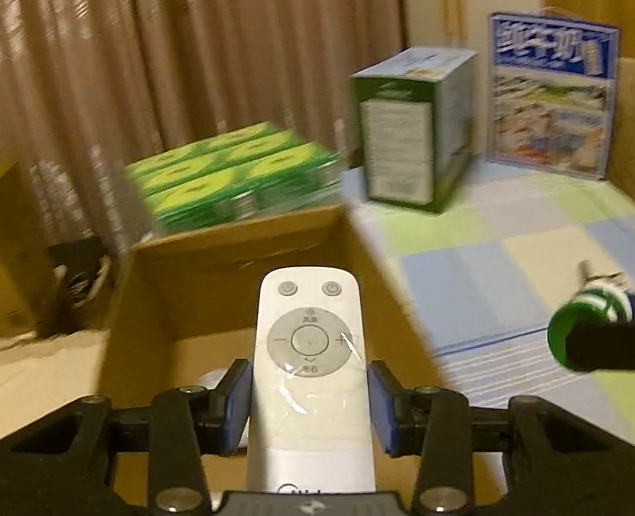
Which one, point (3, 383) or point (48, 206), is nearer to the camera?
point (3, 383)

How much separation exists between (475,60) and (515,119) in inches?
5.01

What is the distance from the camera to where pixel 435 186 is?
626 millimetres

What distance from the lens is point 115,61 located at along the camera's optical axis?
4.424ft

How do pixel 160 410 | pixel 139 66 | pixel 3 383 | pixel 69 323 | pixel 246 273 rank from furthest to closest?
pixel 139 66
pixel 69 323
pixel 3 383
pixel 246 273
pixel 160 410

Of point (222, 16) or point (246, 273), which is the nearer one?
point (246, 273)

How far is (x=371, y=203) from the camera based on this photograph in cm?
69.8

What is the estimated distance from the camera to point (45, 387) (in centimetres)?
79.3

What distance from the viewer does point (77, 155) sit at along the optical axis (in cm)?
150.7

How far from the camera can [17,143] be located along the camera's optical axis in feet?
4.584

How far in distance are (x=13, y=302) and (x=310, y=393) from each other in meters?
1.116

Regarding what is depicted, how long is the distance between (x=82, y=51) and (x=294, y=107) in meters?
0.779

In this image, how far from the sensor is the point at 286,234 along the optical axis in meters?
0.431

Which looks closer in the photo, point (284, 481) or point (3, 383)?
point (284, 481)

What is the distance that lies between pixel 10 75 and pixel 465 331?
166.5 centimetres

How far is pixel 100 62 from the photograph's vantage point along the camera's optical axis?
1326mm

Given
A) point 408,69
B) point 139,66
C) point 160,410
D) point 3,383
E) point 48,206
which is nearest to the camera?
point 160,410

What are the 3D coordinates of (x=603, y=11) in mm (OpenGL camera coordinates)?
(581, 500, -680)

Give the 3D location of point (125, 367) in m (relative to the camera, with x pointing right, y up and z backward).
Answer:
(-0.151, -0.086, -0.328)

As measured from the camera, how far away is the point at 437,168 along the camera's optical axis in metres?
0.610

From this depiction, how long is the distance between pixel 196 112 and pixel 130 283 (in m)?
1.222

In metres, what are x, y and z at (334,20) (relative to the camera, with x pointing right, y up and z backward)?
(0.059, 0.792, -1.363)

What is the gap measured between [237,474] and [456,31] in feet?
3.715
